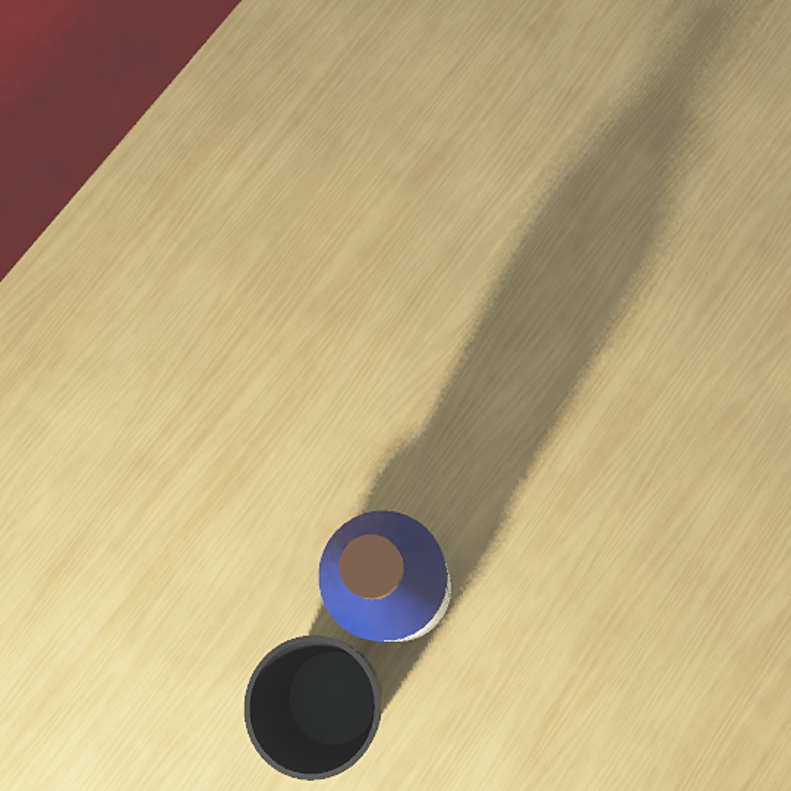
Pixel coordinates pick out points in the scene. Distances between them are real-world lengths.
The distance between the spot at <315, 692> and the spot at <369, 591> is 8.1 inches.
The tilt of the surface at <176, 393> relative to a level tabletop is 0 deg.
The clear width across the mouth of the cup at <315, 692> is 2.8 inches.
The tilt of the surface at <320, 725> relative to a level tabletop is 0 deg.
